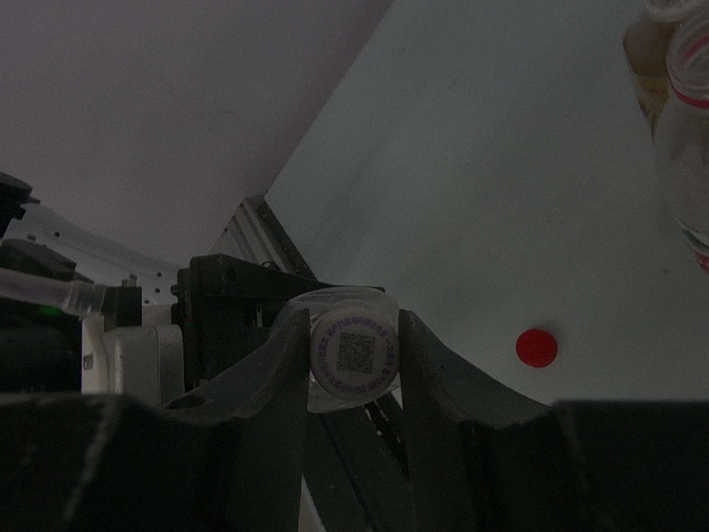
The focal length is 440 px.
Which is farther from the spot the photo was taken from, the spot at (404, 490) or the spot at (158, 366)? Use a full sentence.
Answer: Between the spot at (404, 490) and the spot at (158, 366), the object deeper in the scene is the spot at (404, 490).
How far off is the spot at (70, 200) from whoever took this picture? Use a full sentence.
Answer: From where the picture was taken, the spot at (70, 200) is about 70 centimetres away.
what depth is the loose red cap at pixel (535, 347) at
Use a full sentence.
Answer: From the lens, the loose red cap at pixel (535, 347) is about 36 centimetres away.
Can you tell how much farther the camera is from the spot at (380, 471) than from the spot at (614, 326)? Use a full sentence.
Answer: Seen from the camera, the spot at (380, 471) lies further off than the spot at (614, 326) by about 10 centimetres.
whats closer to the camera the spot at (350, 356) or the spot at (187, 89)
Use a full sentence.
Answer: Of the two, the spot at (350, 356) and the spot at (187, 89), the one nearest the camera is the spot at (350, 356).
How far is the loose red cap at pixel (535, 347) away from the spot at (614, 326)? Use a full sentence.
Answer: The 3D distance between the loose red cap at pixel (535, 347) and the spot at (614, 326) comes to 6 centimetres.
